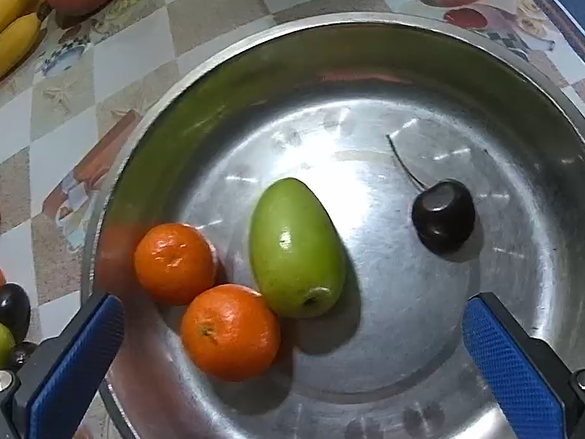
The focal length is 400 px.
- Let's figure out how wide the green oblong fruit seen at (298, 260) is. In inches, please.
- Somewhere near 1.4in.
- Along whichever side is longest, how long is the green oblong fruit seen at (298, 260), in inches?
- Roughly 2.2in.
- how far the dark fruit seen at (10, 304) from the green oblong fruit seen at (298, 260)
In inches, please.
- Roughly 7.2in in a straight line.
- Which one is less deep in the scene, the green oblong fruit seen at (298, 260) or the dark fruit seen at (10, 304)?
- The green oblong fruit, by the look of it.
